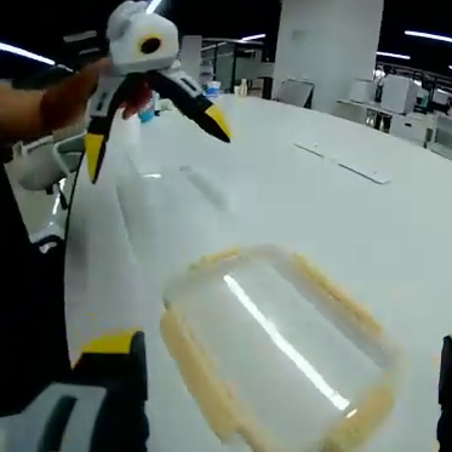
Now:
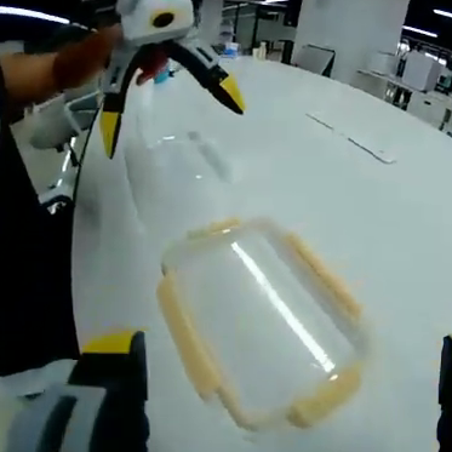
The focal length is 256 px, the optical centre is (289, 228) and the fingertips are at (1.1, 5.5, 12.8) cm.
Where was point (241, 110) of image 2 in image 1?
[228, 139]
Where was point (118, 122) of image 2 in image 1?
[103, 145]
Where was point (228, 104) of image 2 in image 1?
[215, 134]
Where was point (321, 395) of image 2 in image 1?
[355, 422]
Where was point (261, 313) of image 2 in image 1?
[276, 341]
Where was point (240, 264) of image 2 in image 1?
[249, 293]
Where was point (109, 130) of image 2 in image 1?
[94, 152]
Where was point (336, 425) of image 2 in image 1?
[375, 451]
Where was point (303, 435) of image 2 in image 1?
out of view
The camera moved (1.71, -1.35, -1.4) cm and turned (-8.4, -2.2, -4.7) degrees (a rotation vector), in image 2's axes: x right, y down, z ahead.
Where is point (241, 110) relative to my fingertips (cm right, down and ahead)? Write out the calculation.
Same point in image 1: (228, 139)
Lens distortion: too large to triangulate
Estimated depth: about 28.1 cm
Right of the camera: about -5.7 cm
Down from the camera: about -14.2 cm
Offset = (right, down, depth) - fingertips = (-5.7, -14.2, 28.1) - (1.1, 5.5, 12.8) = (-6.8, -19.7, 15.3) cm
Between the fingers? no
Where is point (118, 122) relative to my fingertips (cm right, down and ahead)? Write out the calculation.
Same point in image 1: (103, 145)
Lens distortion: too large to triangulate
Estimated depth: about 20.2 cm
Right of the camera: about -17.5 cm
Down from the camera: about -10.8 cm
Offset = (right, down, depth) - fingertips = (-17.5, -10.8, 20.2) - (1.1, 5.5, 12.8) = (-18.6, -16.3, 7.4) cm
Between the fingers? no
